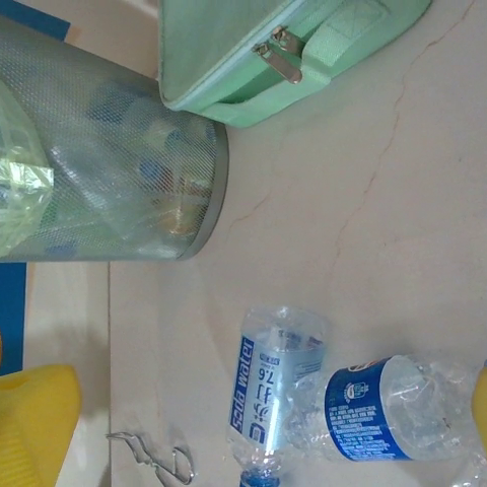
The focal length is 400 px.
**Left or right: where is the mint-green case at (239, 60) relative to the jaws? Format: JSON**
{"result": "left"}

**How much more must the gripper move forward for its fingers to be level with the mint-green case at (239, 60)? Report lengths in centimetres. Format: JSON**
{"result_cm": 25.5}

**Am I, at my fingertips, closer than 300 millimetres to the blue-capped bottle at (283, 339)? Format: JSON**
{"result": true}

